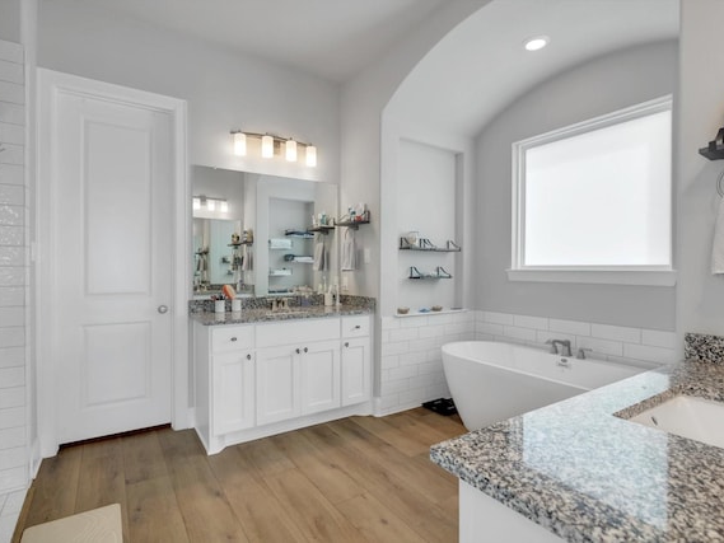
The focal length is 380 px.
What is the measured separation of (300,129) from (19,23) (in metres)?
1.93

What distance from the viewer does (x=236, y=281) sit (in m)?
3.10

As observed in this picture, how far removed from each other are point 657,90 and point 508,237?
4.56ft

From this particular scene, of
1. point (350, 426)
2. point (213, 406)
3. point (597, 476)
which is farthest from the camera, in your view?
point (350, 426)

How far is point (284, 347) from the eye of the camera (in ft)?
9.01

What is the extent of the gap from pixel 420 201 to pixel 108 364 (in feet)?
9.20

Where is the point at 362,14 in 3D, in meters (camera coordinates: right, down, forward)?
(0.00, -1.80, 2.69)

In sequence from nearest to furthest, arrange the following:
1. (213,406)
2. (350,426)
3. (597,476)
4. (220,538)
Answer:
(597,476) < (220,538) < (213,406) < (350,426)

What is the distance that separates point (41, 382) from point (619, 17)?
4.26m

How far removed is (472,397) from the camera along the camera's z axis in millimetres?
2670

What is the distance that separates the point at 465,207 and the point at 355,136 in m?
1.22

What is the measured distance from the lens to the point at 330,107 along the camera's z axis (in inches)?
142

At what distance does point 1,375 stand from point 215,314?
1191 millimetres

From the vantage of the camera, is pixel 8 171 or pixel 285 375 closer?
pixel 8 171

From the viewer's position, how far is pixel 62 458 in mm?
2378

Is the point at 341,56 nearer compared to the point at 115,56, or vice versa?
the point at 115,56

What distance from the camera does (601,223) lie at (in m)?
2.95

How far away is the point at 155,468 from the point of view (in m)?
2.28

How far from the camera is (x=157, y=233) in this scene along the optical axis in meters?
2.82

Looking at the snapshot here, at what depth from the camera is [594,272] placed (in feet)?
9.43

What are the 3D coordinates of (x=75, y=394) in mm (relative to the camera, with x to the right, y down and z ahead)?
(-1948, 839, 2543)

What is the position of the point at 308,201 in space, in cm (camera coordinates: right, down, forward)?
(-49, -63, 346)

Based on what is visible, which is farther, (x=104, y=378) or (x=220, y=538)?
(x=104, y=378)
